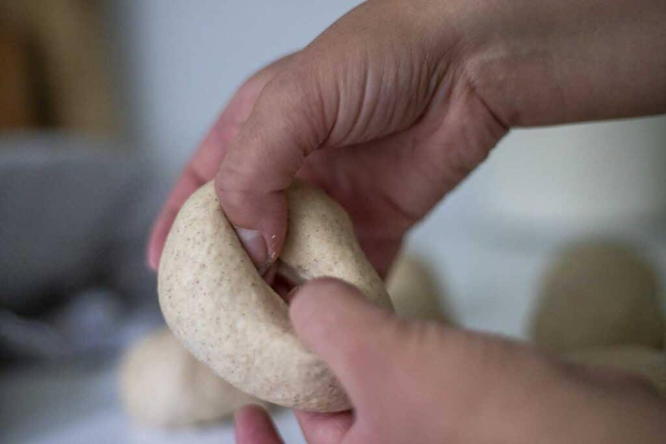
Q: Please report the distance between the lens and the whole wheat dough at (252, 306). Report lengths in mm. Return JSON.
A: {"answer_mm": 394}
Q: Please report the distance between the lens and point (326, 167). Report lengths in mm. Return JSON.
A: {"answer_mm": 497}
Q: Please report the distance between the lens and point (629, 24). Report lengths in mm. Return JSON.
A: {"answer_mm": 451}
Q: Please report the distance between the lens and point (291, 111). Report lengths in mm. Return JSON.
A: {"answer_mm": 403}
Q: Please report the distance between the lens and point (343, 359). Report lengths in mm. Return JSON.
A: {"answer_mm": 328}
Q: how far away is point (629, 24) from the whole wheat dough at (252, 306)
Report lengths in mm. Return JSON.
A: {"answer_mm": 199}
